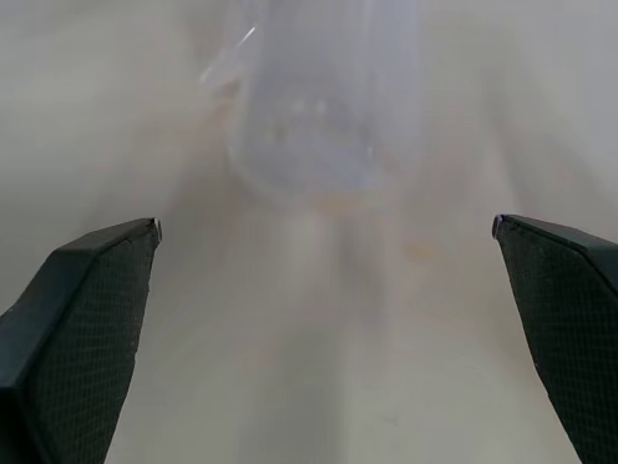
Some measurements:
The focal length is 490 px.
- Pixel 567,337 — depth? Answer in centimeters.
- Looks like 7.5 centimeters.
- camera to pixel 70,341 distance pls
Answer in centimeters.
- 6.2 centimeters from the camera.
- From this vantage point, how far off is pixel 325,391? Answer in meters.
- Around 0.187 meters.
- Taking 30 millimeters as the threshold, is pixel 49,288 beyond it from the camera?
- Yes
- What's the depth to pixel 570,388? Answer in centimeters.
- About 7.6 centimeters from the camera.
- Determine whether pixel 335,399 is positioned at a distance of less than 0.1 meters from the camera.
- No
